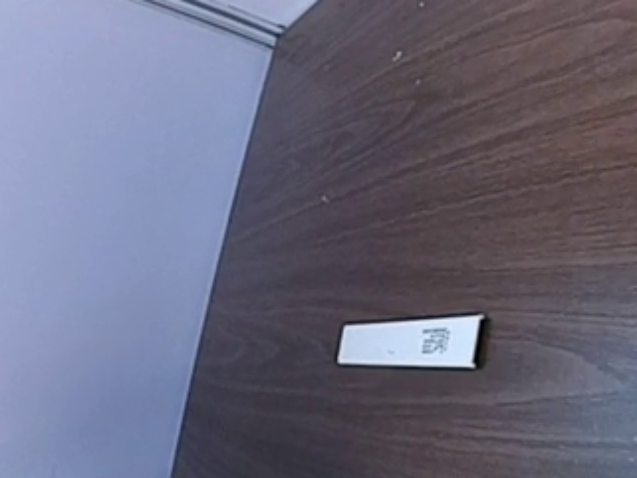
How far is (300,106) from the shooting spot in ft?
2.41

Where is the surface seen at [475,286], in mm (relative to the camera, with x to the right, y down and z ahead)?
(88, 26, 371)

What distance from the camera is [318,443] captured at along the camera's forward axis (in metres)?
0.48

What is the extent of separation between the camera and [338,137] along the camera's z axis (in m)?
0.61

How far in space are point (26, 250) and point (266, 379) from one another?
0.39 metres

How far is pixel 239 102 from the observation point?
3.039 feet

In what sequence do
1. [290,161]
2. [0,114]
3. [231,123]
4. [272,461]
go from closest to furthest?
[272,461], [290,161], [0,114], [231,123]

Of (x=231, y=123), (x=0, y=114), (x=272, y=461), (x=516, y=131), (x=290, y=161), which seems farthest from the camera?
(x=231, y=123)

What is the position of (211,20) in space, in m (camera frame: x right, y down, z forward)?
(-0.150, -0.311, 0.915)

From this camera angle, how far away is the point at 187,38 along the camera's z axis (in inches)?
35.76

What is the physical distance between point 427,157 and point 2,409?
60.6cm

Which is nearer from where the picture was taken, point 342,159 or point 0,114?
point 342,159

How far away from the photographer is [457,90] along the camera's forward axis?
453 mm

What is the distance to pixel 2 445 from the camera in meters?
0.74

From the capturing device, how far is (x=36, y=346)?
0.78 meters

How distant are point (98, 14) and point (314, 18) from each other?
0.998 ft

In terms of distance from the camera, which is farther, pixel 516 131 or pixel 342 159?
pixel 342 159

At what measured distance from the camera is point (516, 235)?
0.35 meters

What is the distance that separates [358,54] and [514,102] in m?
0.27

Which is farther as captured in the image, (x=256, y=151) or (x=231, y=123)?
(x=231, y=123)

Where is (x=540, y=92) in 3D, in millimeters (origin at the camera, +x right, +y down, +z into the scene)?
(127, -87, 369)

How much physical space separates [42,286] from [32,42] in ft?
1.06

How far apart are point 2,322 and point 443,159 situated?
590 millimetres
